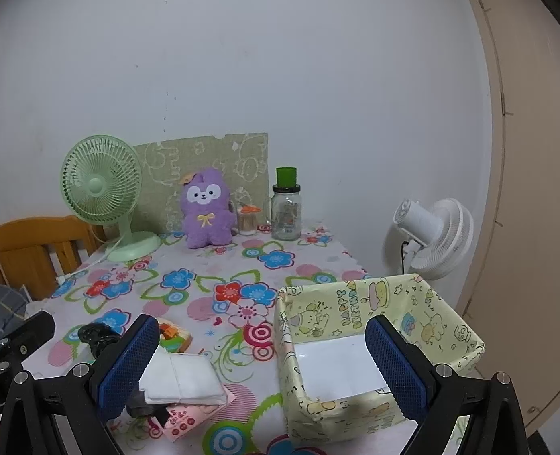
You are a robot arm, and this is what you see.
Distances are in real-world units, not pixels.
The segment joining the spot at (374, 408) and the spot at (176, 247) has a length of 60.0 centimeters.
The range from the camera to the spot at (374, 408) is 13.3 centimeters.
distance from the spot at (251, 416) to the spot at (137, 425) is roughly 13.0 centimeters
